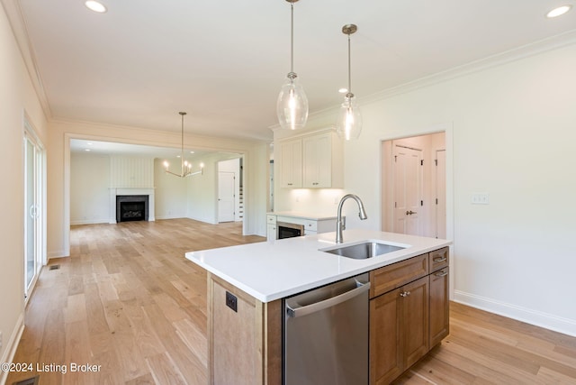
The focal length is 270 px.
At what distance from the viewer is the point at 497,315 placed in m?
2.88

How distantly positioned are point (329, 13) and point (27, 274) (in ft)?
15.0

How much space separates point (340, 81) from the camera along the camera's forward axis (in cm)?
352

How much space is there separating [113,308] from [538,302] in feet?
14.4

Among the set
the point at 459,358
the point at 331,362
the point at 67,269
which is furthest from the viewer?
the point at 67,269

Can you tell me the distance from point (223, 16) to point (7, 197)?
2199mm

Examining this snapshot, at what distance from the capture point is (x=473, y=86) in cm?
307

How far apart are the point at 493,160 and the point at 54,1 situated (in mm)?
4179

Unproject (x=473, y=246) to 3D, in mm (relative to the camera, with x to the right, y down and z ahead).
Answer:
(2102, 611, 3094)

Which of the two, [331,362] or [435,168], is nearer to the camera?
[331,362]

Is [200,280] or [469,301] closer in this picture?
[469,301]

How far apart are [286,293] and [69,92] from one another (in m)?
4.47

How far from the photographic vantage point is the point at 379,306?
1.64 meters

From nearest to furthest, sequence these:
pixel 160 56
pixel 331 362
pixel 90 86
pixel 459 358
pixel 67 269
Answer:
1. pixel 331 362
2. pixel 459 358
3. pixel 160 56
4. pixel 90 86
5. pixel 67 269

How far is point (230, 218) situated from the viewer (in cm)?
1082

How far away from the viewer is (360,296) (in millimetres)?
1512

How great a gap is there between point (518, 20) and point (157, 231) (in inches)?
356

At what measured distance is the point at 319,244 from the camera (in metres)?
2.13

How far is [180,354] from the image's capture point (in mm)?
2193

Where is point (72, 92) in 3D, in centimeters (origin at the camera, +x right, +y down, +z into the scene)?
(-304, -141, 386)

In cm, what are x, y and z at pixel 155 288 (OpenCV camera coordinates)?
(-175, 127, 361)

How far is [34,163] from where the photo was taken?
4.27m

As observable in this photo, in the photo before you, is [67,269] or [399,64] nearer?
[399,64]
